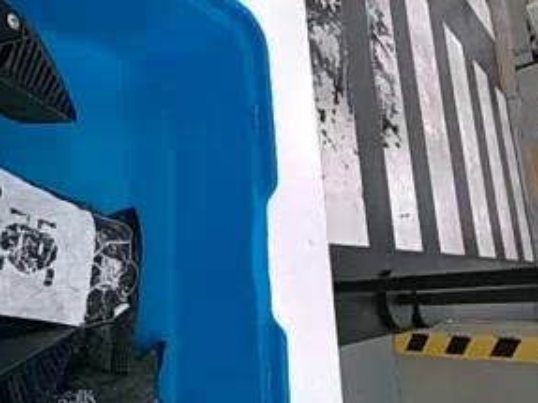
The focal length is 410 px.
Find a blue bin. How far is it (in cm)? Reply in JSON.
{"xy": [165, 150], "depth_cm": 28.5}
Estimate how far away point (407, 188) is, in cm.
256.5
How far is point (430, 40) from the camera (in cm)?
339.9
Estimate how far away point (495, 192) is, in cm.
417.4
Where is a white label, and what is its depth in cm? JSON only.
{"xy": [10, 267], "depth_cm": 16.3}
